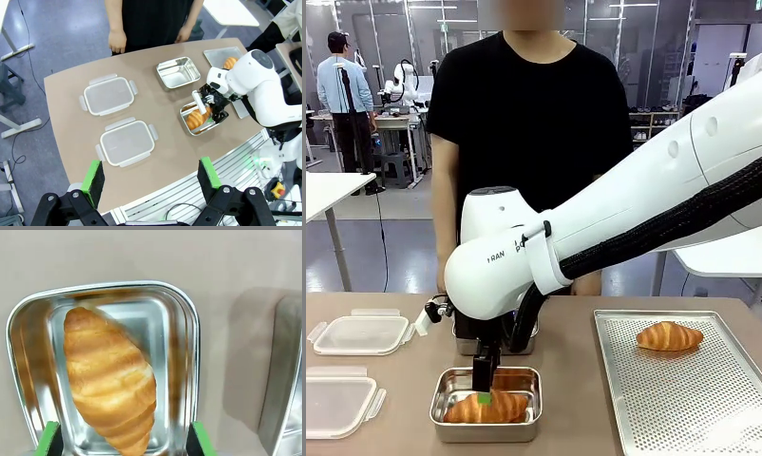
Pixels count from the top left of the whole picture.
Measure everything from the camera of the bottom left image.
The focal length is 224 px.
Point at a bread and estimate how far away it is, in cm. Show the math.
Position in the image: (108, 381)
Opposite edges: (71, 389), (154, 375)
Size in pixels = √((154 − 71)² + (389 − 375)²) = 84 px
Actual size ≈ 6.4 cm
Depth = focal length × actual size ÷ size in pixels = 224 × 6.4 ÷ 84 = 17.1 cm
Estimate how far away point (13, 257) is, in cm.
17.1
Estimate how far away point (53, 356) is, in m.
0.192
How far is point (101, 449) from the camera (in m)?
0.224
